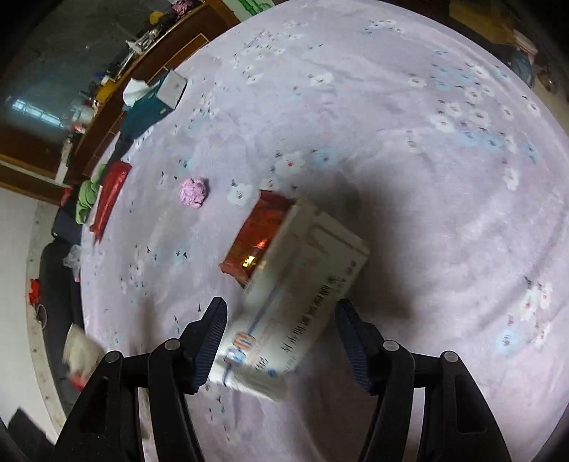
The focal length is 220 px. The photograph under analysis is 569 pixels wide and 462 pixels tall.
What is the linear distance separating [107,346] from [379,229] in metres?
0.451

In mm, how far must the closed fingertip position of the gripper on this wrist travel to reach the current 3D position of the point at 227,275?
63

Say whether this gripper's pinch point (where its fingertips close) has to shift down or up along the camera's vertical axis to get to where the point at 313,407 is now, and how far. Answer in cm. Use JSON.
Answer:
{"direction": "down", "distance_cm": 7.7}

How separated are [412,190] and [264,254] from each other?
10.4cm

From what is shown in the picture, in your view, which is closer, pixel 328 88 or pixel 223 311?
pixel 223 311

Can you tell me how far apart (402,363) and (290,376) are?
9.6 centimetres

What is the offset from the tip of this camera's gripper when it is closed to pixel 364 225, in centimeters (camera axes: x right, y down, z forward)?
(5.3, -4.9, 0.3)

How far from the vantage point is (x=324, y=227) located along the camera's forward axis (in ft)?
0.377

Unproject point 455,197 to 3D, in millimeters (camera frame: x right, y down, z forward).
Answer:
(114, -31, 106)

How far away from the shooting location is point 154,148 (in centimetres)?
28.6

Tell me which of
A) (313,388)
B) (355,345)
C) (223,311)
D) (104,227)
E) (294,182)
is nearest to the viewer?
(355,345)

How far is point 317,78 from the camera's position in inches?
6.81

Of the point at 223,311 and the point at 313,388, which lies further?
the point at 313,388

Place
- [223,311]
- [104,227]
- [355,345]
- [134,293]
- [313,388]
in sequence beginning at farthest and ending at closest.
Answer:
[104,227], [134,293], [313,388], [223,311], [355,345]

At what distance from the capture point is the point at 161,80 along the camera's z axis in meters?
0.255

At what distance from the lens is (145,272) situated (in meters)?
0.229

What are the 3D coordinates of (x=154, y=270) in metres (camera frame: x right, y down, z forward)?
(-0.145, 0.029, 0.221)

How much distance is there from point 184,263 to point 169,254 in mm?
29

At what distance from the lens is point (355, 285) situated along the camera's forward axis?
12.8 cm

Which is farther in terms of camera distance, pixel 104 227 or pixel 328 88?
pixel 104 227

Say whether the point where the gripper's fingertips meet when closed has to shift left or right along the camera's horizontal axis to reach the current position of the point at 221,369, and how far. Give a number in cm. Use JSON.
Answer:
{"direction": "left", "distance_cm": 3.7}

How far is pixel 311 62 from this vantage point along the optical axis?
18.2 centimetres

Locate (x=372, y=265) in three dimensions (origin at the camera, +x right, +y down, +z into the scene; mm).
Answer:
(57, 13, 126)

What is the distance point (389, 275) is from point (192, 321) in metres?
0.169

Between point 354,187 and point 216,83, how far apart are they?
277mm

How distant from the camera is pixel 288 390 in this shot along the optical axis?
132 millimetres

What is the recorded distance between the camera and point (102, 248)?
323mm
